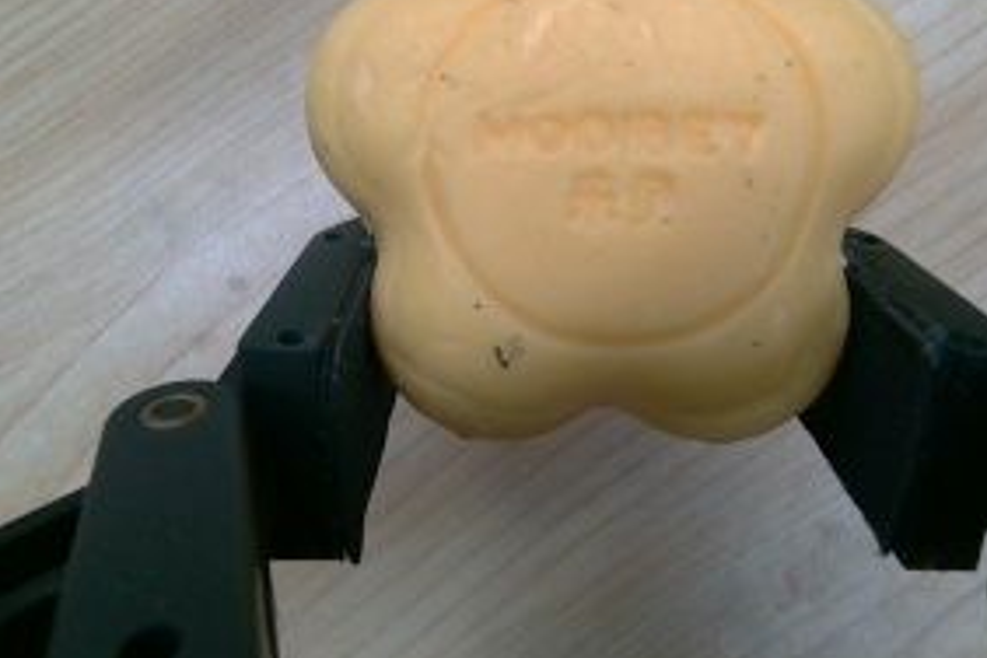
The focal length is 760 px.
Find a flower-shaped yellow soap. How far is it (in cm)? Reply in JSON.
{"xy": [614, 106], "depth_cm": 6.3}
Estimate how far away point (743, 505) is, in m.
0.134
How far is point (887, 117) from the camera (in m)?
0.067
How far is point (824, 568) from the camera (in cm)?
13.3
